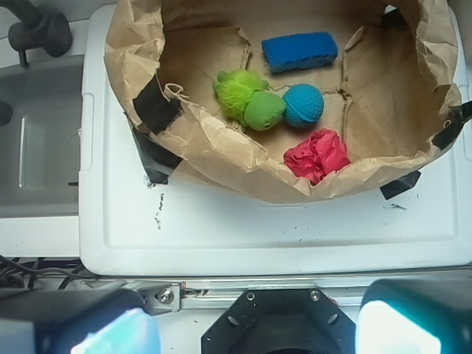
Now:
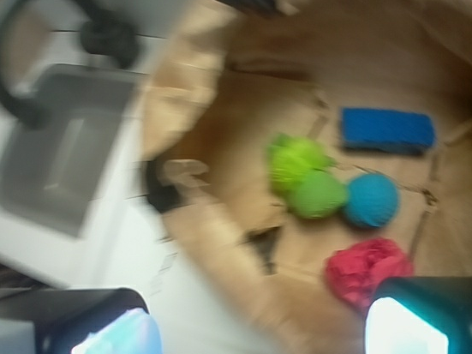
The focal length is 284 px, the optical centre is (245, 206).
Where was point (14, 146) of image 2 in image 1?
out of view
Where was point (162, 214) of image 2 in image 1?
[159, 134]
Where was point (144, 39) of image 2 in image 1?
[72, 24]
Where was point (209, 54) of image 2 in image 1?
[151, 12]
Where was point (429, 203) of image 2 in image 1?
[345, 98]
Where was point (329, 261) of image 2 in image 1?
[286, 155]
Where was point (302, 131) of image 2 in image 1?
[236, 67]
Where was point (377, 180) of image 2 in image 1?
[303, 88]
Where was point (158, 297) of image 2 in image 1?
[160, 232]
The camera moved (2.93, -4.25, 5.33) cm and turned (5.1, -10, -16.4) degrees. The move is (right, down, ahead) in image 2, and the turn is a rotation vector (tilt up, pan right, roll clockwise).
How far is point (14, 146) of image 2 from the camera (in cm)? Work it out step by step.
In image 1: out of view, so can't triangulate
Estimated depth ≈ 32.8 cm
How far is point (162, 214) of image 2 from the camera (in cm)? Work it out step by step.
In image 1: (159, 134)
Lens distortion: small
Without the rotation = (159, 134) rotated by (-5.1, 10, 16.4) degrees = (230, 149)
Disparity in x = 230 − 162 = 68 px
Pixels from centre = 230 − 245 = -15 px
Depth = (focal length × move right − pixels from centre × move ahead) / disparity = (284 × 2.93 − (-15) × 5.33) / 68 = (832.12 − (-79.95)) / 68 = 912.07 / 68 = 13.4 cm
